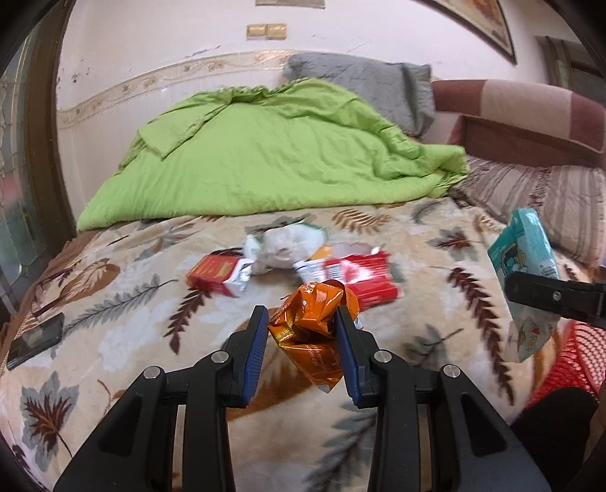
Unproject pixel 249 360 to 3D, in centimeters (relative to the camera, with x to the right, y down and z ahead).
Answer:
(-2.0, 4.0, 7.9)

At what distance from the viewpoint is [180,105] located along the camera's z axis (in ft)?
1.992

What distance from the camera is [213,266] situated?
312 mm

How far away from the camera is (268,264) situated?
0.305 metres

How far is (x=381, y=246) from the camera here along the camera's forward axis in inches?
15.35

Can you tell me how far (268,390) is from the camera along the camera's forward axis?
171mm

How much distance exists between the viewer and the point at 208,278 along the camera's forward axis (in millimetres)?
288

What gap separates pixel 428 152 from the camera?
609 mm

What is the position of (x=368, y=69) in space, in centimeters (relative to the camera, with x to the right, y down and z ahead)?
(27.8, -76.2, 72.1)

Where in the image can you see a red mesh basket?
[567,363]

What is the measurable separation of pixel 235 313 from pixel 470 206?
708 mm

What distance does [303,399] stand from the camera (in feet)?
0.538

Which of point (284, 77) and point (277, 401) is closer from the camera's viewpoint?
point (277, 401)

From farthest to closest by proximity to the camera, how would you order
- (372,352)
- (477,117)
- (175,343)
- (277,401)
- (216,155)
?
1. (477,117)
2. (216,155)
3. (175,343)
4. (277,401)
5. (372,352)

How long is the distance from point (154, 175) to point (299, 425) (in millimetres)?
630

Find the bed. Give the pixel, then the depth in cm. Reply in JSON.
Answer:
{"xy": [114, 302], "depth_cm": 26.1}

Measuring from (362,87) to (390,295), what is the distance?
0.870 m

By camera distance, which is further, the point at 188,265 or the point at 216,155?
the point at 216,155

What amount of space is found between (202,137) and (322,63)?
559mm
